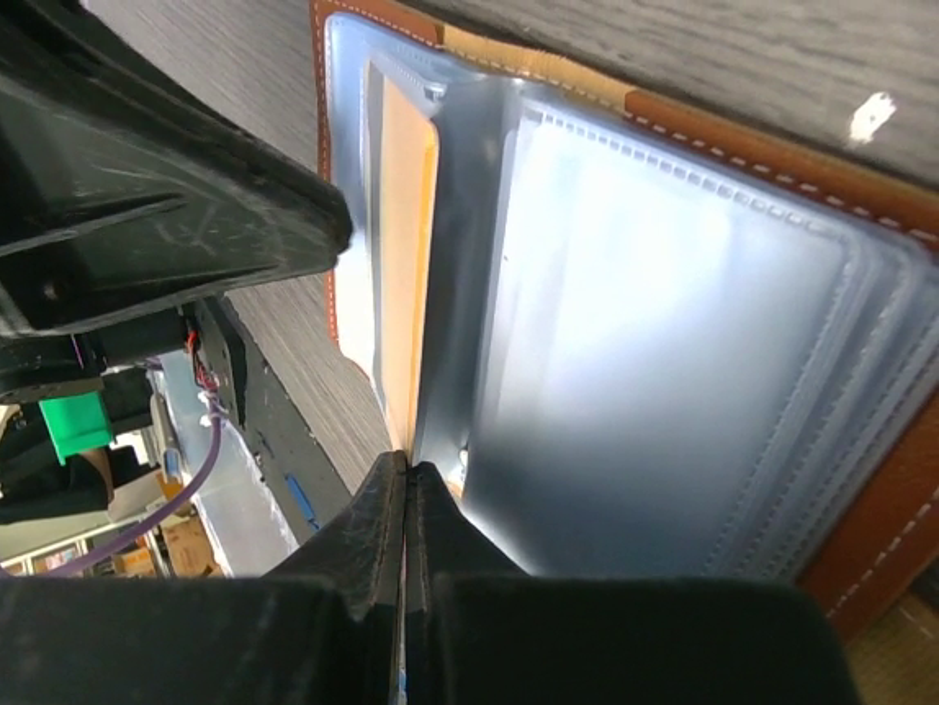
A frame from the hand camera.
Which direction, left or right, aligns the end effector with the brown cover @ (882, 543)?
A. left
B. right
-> B.
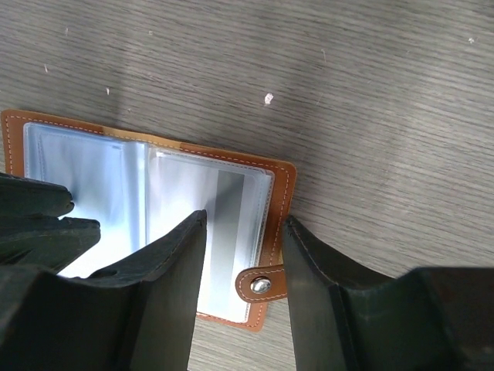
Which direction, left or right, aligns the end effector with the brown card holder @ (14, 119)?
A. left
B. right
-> A.
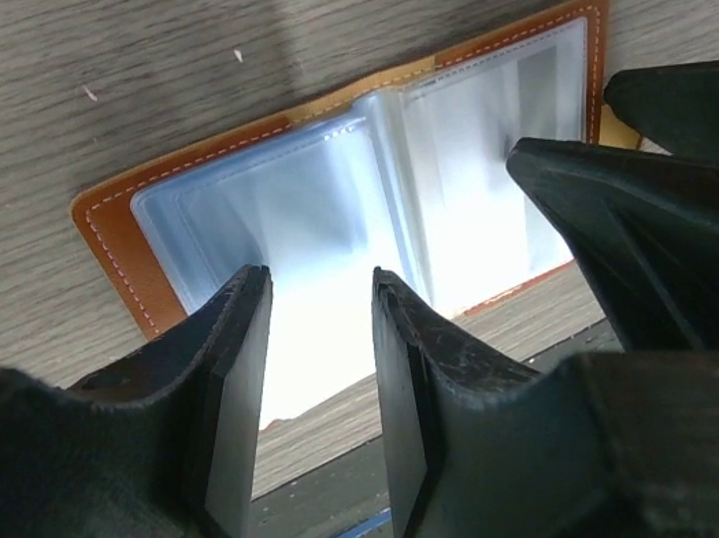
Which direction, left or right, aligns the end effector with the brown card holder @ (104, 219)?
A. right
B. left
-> B.
